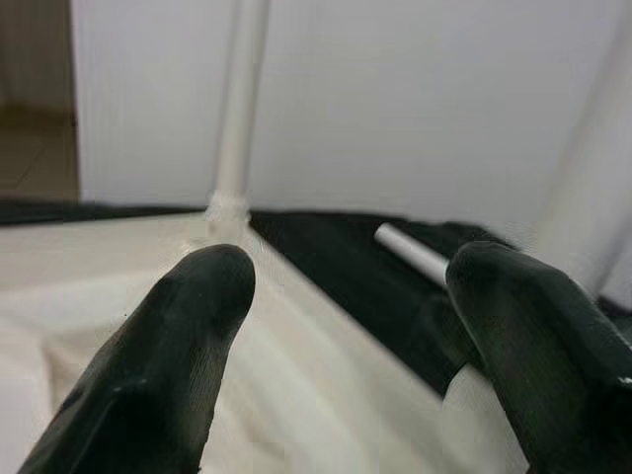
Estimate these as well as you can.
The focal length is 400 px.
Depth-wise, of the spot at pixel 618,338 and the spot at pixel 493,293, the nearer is the spot at pixel 618,338.
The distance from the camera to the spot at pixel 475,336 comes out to 9 cm.
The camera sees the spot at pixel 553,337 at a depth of 7 cm.
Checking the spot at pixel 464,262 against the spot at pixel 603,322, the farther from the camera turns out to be the spot at pixel 464,262.
